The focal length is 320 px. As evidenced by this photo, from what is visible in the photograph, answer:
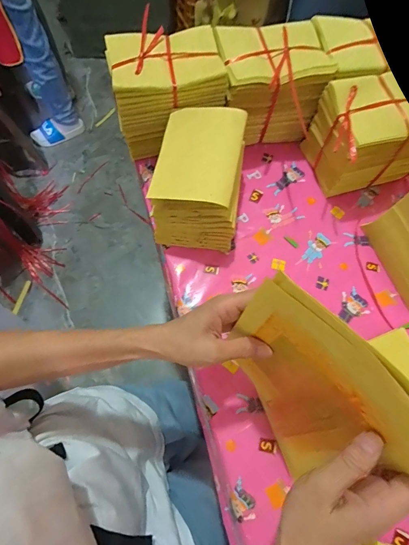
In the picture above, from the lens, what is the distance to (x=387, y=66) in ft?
1.609

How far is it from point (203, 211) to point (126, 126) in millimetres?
192

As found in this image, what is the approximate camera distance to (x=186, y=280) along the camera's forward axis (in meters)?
0.484

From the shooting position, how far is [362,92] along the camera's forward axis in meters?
0.464

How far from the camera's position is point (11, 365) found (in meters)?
0.319

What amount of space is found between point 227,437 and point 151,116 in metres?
0.460

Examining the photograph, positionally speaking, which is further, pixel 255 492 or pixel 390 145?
pixel 390 145

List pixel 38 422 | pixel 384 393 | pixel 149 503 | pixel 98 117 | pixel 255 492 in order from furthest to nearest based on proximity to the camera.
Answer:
1. pixel 98 117
2. pixel 149 503
3. pixel 38 422
4. pixel 255 492
5. pixel 384 393

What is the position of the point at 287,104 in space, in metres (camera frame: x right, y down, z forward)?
(0.129, -0.264, 0.501)

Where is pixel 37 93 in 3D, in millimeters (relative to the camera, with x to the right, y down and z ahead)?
(-782, -839, 1497)

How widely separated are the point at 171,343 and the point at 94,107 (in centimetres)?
156.3

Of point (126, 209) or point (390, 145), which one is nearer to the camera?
point (390, 145)

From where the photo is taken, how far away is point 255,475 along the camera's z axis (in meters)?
0.388

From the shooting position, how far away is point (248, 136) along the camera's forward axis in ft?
1.812

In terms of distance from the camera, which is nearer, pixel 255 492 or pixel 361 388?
pixel 361 388

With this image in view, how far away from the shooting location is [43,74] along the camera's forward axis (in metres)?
1.192

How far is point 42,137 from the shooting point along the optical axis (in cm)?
140.9

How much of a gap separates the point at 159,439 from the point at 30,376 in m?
0.307

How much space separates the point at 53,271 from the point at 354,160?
1118 millimetres

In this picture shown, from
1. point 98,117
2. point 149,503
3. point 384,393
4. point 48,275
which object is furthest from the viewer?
point 98,117

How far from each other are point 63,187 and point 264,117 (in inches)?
43.74

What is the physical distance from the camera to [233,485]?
1.254 feet

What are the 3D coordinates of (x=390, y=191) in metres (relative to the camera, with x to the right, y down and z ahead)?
(0.324, -0.141, 0.555)
